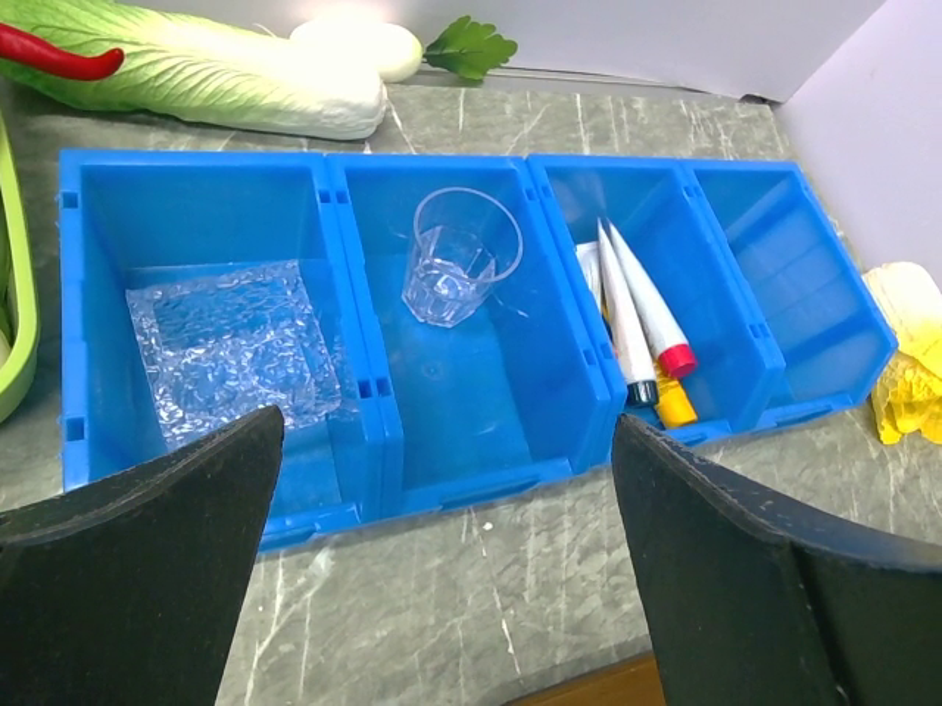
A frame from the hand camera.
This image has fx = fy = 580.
What's the distance from the claw tips to the cup?
a) 59.0 centimetres
b) 35.5 centimetres
c) 162.5 centimetres
d) 97.9 centimetres
Answer: b
